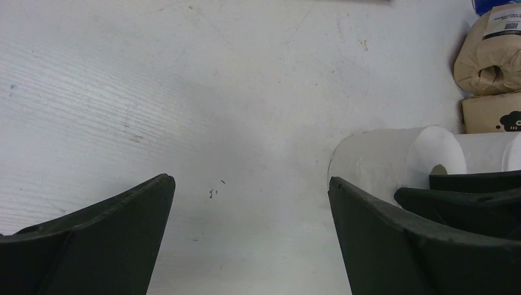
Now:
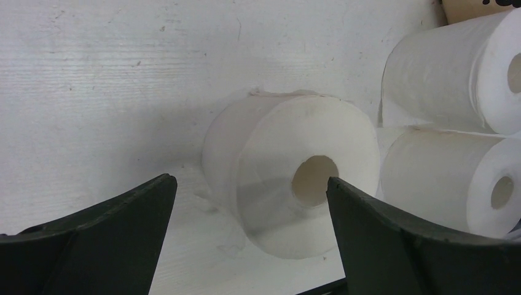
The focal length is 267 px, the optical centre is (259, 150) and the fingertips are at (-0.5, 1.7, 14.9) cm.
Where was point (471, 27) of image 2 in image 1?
[497, 135]
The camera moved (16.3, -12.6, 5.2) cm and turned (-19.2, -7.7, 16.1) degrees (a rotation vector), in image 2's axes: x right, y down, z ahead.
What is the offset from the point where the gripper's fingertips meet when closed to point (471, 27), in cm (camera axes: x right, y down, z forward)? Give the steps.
Same point in image 1: (497, 135)
Lens distortion: small
With the camera's turn undone = (497, 135) rotated by (19.2, 7.7, -16.1) degrees = (580, -66)
Disparity in x = 580 - 471 = 109 px
Pixels from centre = 580 - 259 = 321 px
Depth = (focal length · move right - pixels from centre · move ahead) / disparity = (267 · 16.3 - 321 · 5.2) / 109 = (4352.1 - 1669.2) / 109 = 2682.9 / 109 = 24.6 cm
Right of the camera ≈ 19.9 cm
Down from the camera ≈ -11.6 cm
From the fingertips = (right, down, depth) - fingertips = (19.9, -11.6, 24.6) - (-0.5, 1.7, 14.9) = (20.4, -13.3, 9.7) cm
Between the fingers? no
